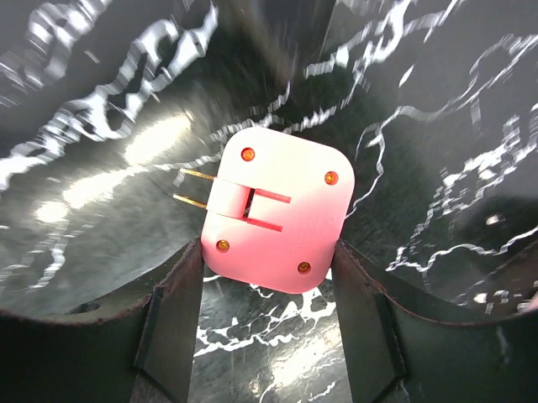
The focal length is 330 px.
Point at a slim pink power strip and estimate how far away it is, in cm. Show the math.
Pixel: (282, 188)
Endpoints: (239, 280), (282, 134)
Apparent span = sqrt((282 - 239)^2 + (280 - 134)^2) = 152 px
True span: about 6.2 cm
Depth = focal length * true span / apparent span = 330 * 6.2 / 152 = 13.5 cm
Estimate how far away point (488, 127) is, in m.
0.198
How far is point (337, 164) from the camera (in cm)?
13.3
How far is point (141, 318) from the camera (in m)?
0.074
